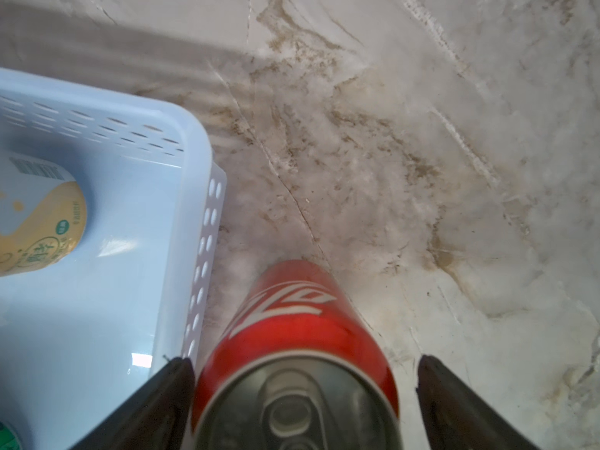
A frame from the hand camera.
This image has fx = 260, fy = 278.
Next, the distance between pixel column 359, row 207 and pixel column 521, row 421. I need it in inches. 7.4
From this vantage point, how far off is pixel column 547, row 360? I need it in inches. 7.3
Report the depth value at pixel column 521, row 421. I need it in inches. 7.4
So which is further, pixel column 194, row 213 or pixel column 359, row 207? pixel column 359, row 207
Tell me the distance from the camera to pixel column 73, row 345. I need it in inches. 6.9
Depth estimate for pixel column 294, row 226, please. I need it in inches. 7.1
